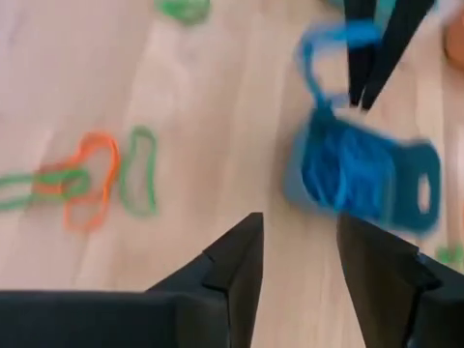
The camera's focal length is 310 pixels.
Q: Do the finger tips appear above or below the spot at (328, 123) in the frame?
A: below
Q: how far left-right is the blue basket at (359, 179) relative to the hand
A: 7.2cm to the right
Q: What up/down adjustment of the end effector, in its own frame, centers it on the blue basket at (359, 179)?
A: 5.2cm down
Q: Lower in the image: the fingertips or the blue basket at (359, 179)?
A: the fingertips
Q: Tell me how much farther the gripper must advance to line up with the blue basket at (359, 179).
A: around 19.2cm
